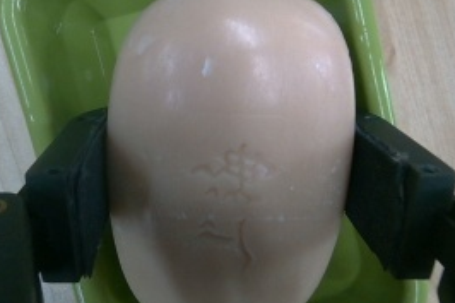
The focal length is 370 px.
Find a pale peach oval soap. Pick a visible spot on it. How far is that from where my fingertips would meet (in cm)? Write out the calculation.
Where the fingertips would meet: pixel (232, 144), depth ~ 11.2 cm
Pale peach oval soap: pixel (231, 106), depth ~ 7.2 cm
Forward = object depth - fingertip depth = 7.2 - 11.2 = -4.0 cm
Right of the fingertips ~ -0.3 cm
Down from the fingertips ~ -1.0 cm
Total distance = sqrt(forward**2 + right**2 + down**2) = sqrt((-4.0)**2 + (-0.3)**2 + (-1.0)**2) = 4.1 cm
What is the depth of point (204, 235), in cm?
7.9
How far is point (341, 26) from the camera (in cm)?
9.6
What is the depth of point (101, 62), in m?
0.115
